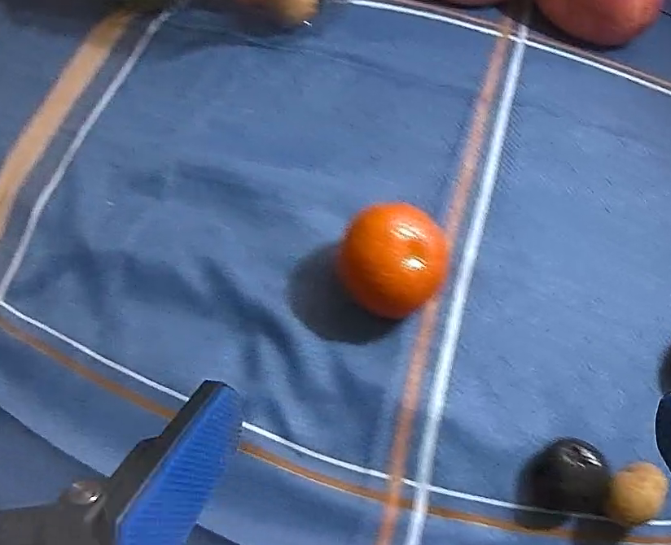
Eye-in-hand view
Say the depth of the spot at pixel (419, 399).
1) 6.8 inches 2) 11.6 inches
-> 1) 6.8 inches
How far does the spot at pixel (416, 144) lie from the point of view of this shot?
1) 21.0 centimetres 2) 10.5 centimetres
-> 1) 21.0 centimetres
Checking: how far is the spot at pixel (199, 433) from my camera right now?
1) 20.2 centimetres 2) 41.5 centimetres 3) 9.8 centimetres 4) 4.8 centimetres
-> 3) 9.8 centimetres
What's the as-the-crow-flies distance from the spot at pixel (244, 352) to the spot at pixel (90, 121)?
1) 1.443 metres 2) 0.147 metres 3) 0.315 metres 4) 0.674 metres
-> 2) 0.147 metres
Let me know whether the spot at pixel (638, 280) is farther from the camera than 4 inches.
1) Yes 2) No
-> 1) Yes
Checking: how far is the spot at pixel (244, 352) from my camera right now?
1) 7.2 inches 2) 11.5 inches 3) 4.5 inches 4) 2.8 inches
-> 1) 7.2 inches
